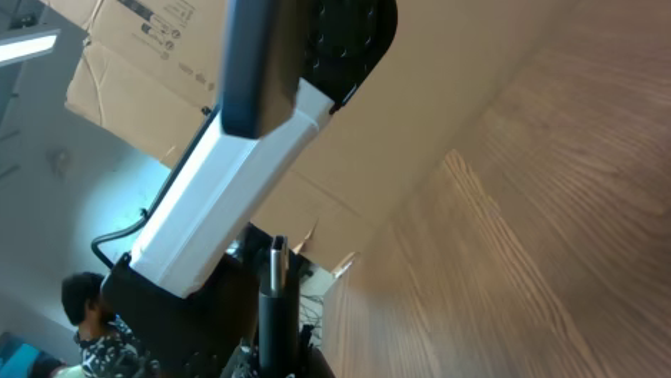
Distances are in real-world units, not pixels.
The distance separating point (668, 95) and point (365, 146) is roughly 48.2 cm.
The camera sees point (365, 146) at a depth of 90.1 cm.
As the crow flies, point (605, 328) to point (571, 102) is 36.0 cm.
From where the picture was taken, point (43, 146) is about 394.9 cm away.
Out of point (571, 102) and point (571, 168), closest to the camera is point (571, 168).
